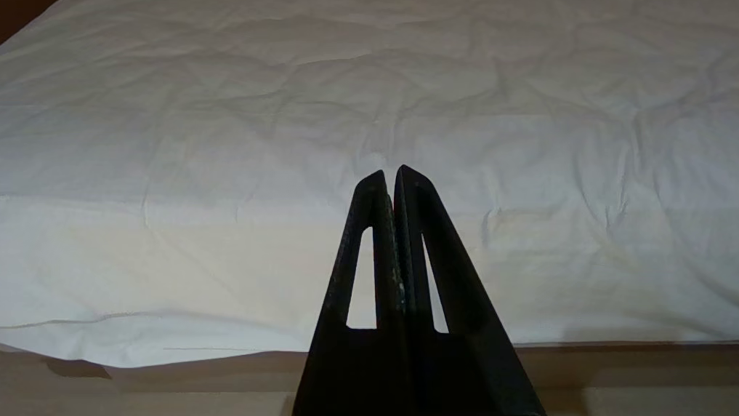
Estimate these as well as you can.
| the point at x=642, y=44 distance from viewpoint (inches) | 28.9 |
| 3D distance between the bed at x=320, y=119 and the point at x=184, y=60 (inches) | 10.5 |
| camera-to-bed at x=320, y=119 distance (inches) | 22.6 |
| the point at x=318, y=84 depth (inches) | 25.1 |
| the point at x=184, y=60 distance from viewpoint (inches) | 27.1 |
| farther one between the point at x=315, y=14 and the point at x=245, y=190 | point at x=315, y=14 |
